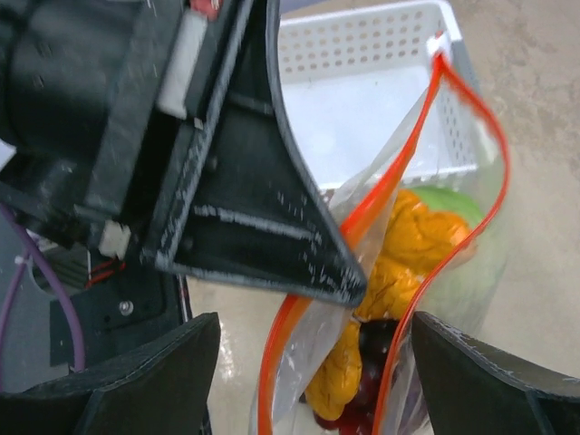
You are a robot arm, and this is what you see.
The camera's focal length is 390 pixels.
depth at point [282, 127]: 5 inches
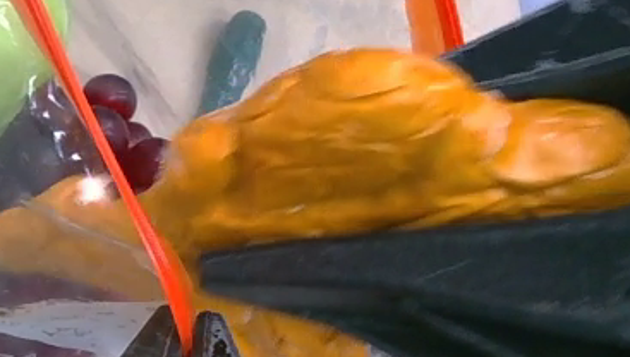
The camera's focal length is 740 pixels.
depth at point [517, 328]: 5 inches
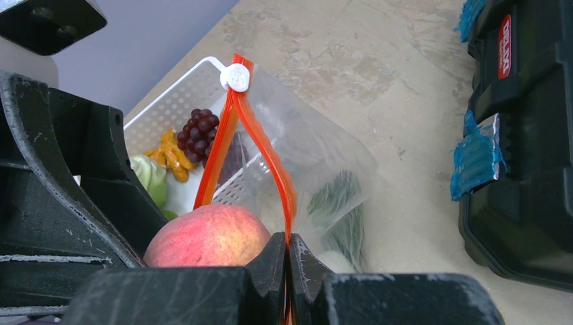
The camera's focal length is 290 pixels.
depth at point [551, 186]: 8 inches
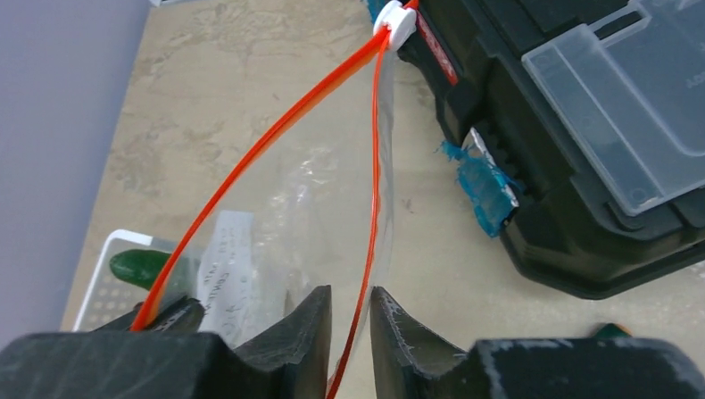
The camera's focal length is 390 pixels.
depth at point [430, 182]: 17 inches
